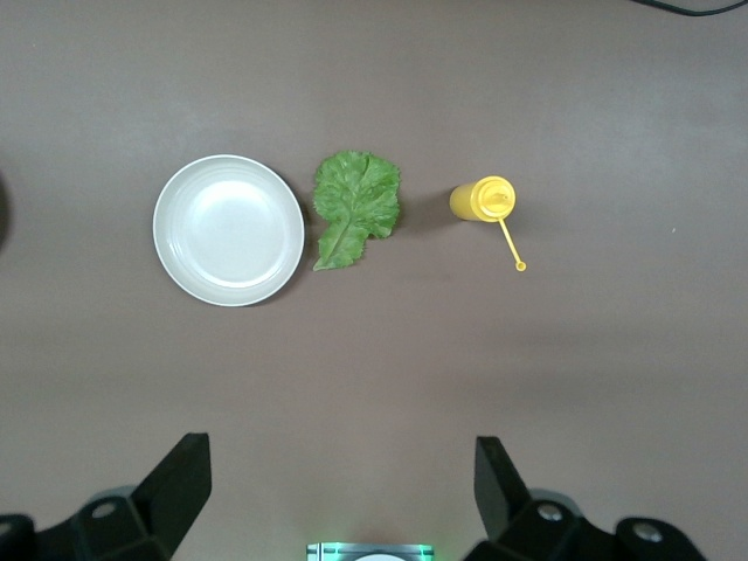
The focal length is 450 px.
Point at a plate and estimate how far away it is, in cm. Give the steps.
Pixel: (227, 216)
Opposite edges: (228, 154), (228, 305)
Span in the image = 305 − 154 = 151 px
Actual span ≈ 19.9 cm
Depth = focal length × actual span / span in the image = 450 × 19.9 / 151 = 59.3 cm
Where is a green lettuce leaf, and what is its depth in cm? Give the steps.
Pixel: (357, 187)
Opposite edges: (356, 152), (356, 260)
Span in the image = 260 − 152 = 108 px
Actual span ≈ 14.0 cm
Depth = focal length × actual span / span in the image = 450 × 14.0 / 108 = 58.3 cm
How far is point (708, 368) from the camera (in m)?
0.646
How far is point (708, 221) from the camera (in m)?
0.613
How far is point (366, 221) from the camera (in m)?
0.594
